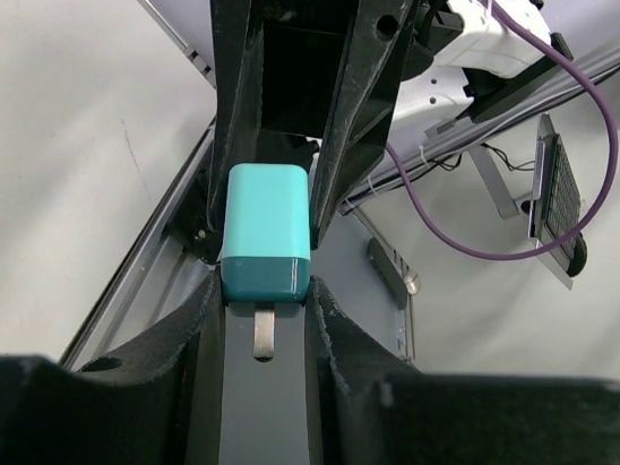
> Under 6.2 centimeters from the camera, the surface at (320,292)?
no
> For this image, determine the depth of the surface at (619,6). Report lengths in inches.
~25.5 inches
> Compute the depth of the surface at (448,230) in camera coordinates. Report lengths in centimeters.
~103.4 centimeters
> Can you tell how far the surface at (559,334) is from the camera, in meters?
~1.205 meters
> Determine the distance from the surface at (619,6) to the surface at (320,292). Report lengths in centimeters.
~76.0 centimeters
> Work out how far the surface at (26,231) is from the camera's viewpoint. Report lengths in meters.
~0.342 meters
